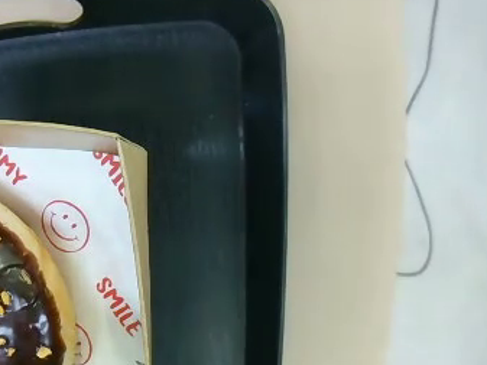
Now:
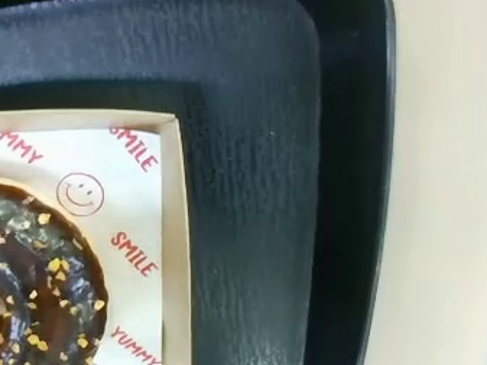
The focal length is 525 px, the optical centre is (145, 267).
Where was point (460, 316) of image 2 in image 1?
[370, 258]
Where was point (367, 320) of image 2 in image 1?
[287, 245]
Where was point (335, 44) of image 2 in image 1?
[253, 56]
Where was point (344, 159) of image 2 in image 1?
[262, 132]
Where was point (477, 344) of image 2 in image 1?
[390, 283]
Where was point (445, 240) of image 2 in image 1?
[349, 195]
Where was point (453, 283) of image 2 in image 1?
[360, 230]
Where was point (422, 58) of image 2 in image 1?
[317, 64]
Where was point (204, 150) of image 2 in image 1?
[169, 130]
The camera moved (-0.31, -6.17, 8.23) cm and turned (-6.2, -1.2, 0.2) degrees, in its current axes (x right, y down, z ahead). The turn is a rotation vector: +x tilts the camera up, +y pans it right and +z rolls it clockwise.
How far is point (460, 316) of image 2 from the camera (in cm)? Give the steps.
Same point in image 1: (370, 258)
Lens distortion: too large to triangulate
Depth ≈ 21.6 cm
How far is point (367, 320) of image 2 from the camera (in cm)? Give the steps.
Same point in image 1: (287, 245)
Lens distortion: too large to triangulate
Depth ≈ 18.6 cm
